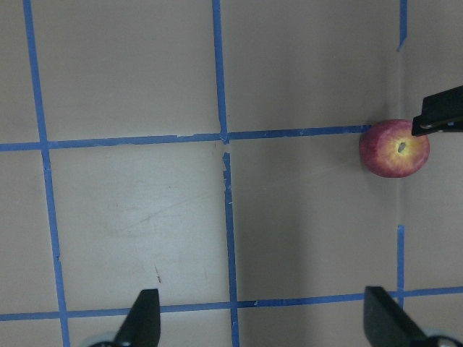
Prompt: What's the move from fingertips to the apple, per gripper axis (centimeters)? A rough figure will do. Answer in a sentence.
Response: It needs 17 cm right, 6 cm up and 24 cm forward.

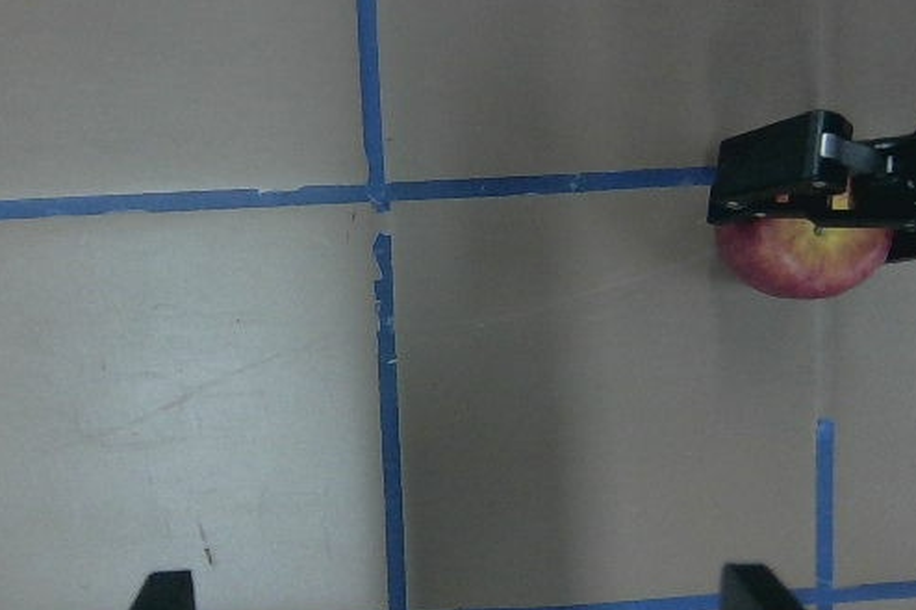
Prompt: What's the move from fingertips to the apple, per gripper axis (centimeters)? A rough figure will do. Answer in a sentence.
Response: It needs 17 cm right, 4 cm up and 25 cm forward.

